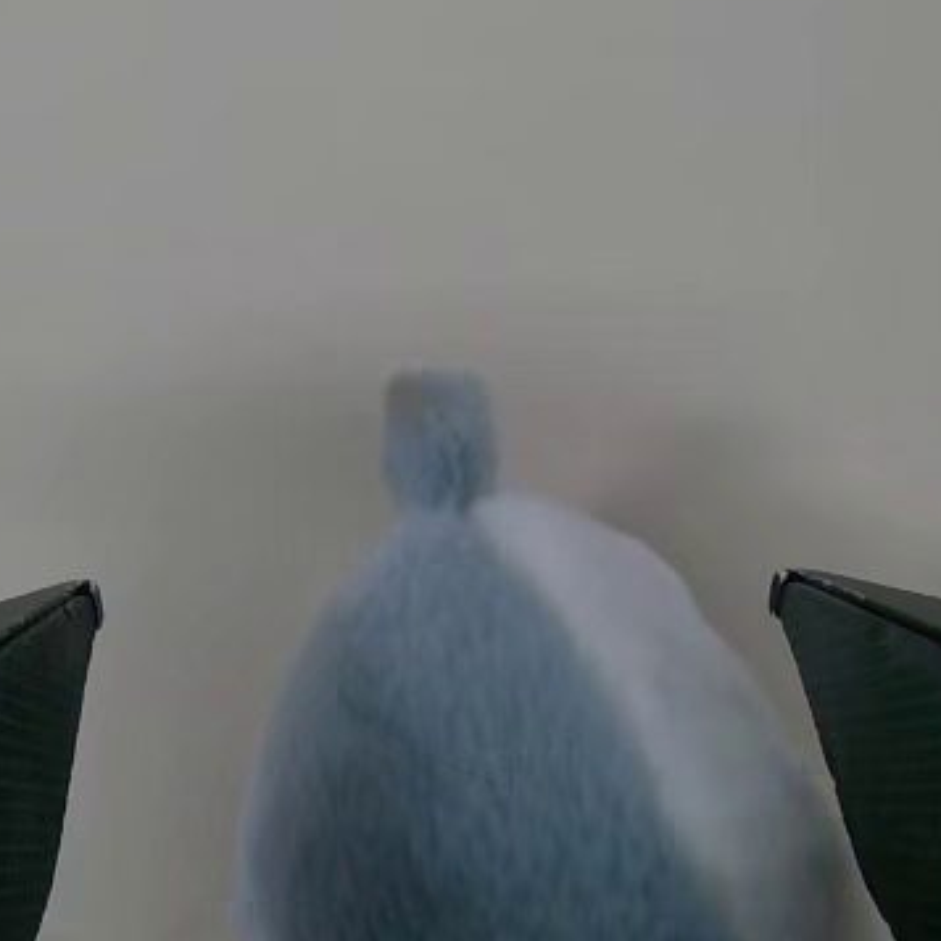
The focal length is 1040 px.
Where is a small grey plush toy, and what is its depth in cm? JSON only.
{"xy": [552, 897], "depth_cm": 8.2}
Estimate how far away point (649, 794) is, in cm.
8.7
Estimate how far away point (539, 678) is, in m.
0.094
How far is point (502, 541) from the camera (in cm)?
10.9
